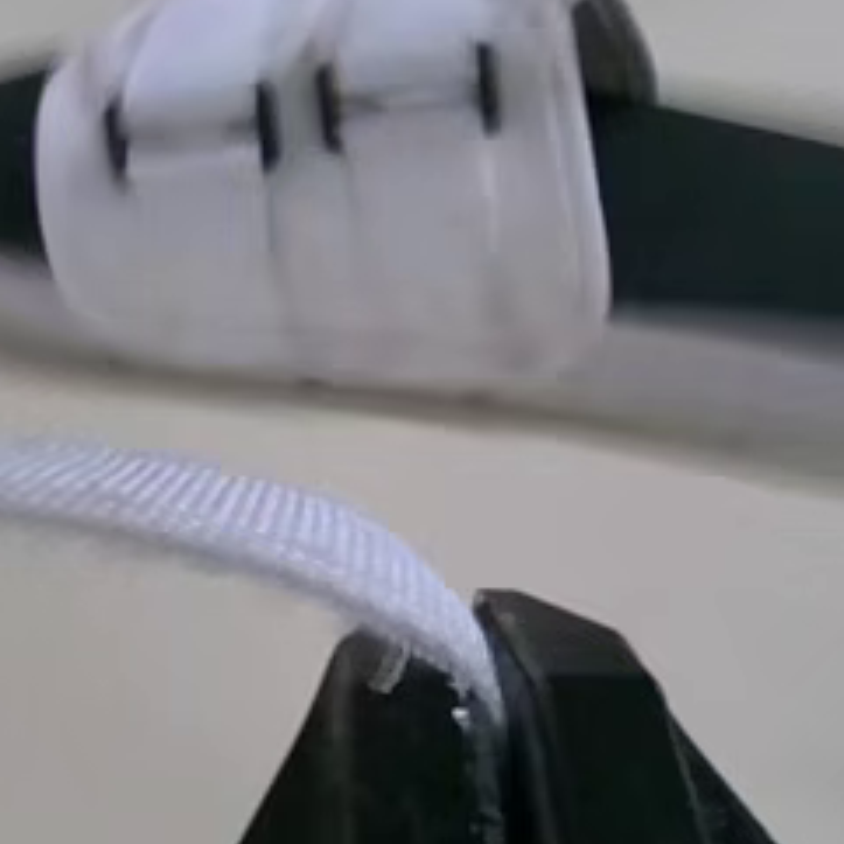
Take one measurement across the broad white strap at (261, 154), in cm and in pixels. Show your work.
True size ~ 10.7 cm
Opposite edges: (36, 154), (593, 154)
Apparent size = 593 - 36 = 557 px
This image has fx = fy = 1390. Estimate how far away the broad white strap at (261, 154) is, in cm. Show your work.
Distance = focal length * true size / apparent size = 1390 * 10.7 / 557 = 26.7 cm
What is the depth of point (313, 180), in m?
0.251
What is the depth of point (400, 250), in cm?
25.4
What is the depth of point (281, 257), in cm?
25.9
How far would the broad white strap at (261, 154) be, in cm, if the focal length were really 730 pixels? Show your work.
Distance = focal length * true size / apparent size = 730 * 10.7 / 557 = 14.0 cm
